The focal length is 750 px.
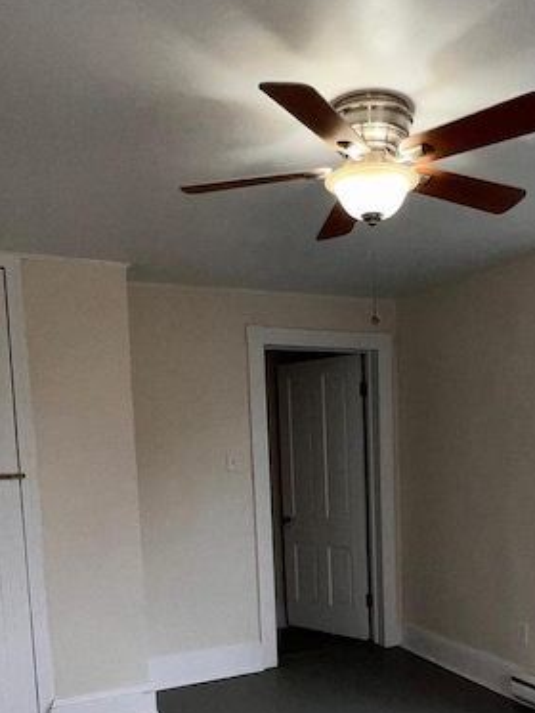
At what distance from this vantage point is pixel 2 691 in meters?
3.48

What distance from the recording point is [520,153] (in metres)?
2.62

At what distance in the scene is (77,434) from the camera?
149 inches

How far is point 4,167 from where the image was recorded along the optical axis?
9.02ft

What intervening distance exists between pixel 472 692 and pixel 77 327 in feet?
9.40

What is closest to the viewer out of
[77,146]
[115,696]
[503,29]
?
[503,29]

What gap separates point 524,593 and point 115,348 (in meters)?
2.49

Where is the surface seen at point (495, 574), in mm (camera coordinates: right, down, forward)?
(1302, 1239, 3994)

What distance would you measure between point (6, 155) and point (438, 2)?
146cm

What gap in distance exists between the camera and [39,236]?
353 cm

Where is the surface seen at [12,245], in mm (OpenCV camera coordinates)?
(-1131, -442, 3685)

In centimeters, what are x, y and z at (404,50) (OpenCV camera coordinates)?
(34, -70, 200)

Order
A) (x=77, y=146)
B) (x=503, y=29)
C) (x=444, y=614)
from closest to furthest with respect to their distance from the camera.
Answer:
1. (x=503, y=29)
2. (x=77, y=146)
3. (x=444, y=614)

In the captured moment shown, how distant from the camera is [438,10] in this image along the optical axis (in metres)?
1.84

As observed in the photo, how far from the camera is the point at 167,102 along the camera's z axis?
2257mm

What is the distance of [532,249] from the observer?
3.82m

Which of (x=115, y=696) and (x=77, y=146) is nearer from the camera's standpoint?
(x=77, y=146)

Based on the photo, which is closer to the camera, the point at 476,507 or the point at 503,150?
the point at 503,150

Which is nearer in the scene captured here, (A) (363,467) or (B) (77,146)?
(B) (77,146)

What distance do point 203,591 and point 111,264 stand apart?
190cm

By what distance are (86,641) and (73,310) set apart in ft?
5.39

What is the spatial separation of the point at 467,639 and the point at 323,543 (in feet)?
4.66

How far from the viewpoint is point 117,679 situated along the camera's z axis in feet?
12.0
